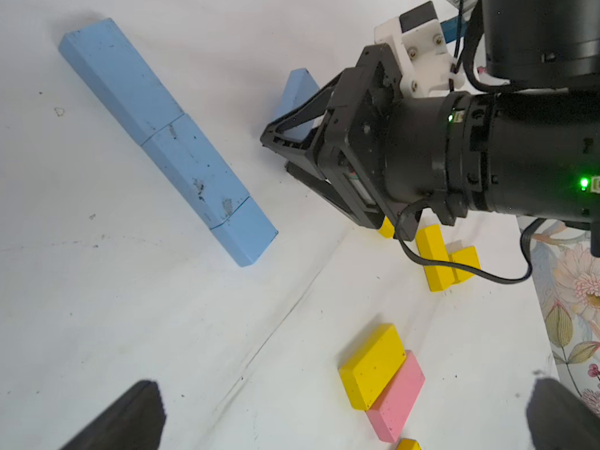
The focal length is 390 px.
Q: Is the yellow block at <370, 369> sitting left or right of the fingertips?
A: right
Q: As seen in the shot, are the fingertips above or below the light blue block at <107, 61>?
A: below
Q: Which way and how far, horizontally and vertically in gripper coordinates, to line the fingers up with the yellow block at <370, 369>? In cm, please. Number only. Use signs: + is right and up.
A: 1.6, -15.3
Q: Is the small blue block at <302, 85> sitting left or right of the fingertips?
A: left
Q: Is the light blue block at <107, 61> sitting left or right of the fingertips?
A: left
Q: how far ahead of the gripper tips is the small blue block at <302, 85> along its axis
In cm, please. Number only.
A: 24.1
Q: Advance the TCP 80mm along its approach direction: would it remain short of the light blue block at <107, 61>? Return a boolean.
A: true
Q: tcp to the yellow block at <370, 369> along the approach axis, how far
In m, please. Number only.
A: 0.134
